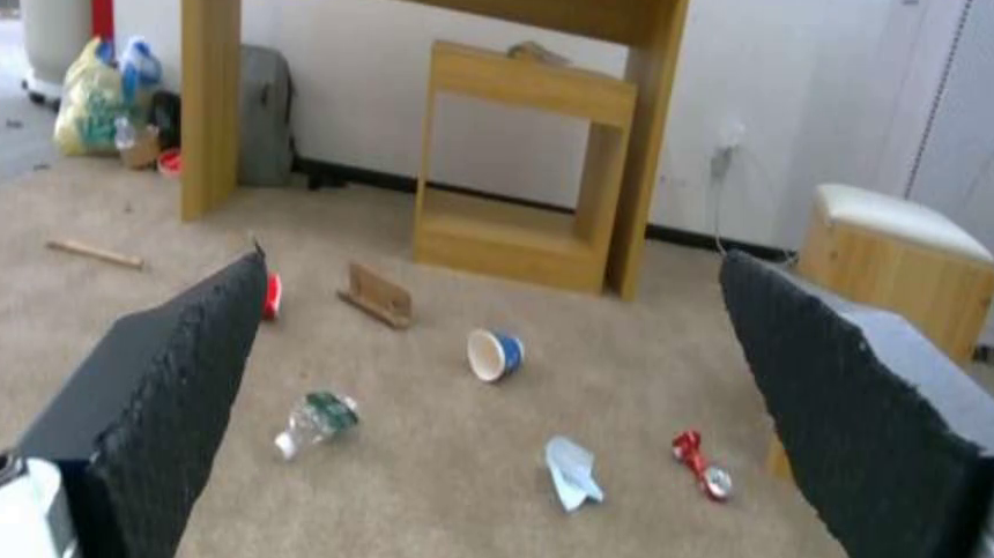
I'm curious how long the blue paper cup at [494, 350] is. (in cm) Number only.

12.2

Where along the depth axis is the blue paper cup at [494, 350], counting from the camera in cm? Number only.

118.3

